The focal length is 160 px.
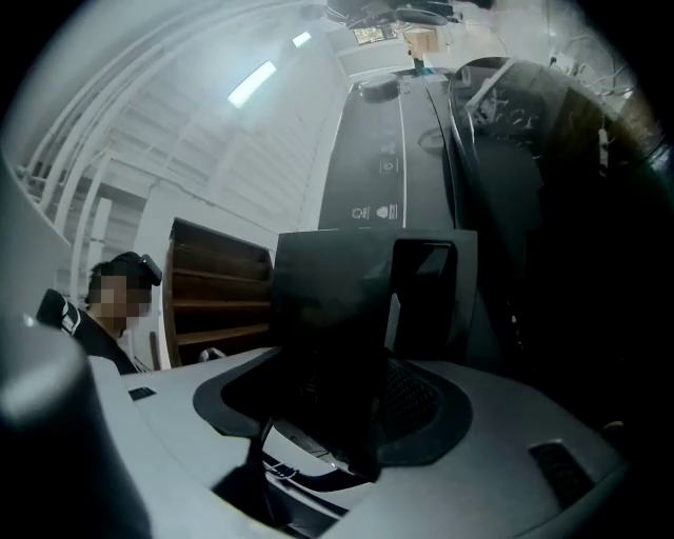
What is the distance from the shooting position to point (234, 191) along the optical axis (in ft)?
5.316

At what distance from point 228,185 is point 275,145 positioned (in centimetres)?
109.6

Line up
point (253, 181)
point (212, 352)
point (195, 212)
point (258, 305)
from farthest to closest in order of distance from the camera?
point (253, 181), point (258, 305), point (195, 212), point (212, 352)

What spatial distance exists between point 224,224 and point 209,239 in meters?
0.239

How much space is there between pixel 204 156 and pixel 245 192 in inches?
26.15

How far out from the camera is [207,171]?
1274 millimetres

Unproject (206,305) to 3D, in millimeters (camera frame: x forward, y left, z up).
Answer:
(1069, 1059, -306)

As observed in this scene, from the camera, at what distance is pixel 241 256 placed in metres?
1.759

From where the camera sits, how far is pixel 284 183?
236.4 cm

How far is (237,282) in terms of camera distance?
147.9 cm

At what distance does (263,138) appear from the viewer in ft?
5.868

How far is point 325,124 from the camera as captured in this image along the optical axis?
3051mm

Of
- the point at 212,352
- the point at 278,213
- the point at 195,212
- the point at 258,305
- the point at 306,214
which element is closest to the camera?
the point at 212,352

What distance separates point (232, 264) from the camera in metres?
1.524

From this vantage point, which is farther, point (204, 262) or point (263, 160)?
point (263, 160)

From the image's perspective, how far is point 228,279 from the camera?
138.0 centimetres

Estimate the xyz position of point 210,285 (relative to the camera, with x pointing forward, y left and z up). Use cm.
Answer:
(120.0, 113.3, -15.6)

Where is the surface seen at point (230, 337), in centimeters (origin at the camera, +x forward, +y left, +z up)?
(109.8, 87.1, -56.6)

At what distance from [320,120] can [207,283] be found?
403.3cm

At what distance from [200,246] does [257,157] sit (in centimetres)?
144.7

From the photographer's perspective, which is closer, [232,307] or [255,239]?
[232,307]

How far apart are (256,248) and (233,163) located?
1.127m

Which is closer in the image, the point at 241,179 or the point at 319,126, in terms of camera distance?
the point at 241,179
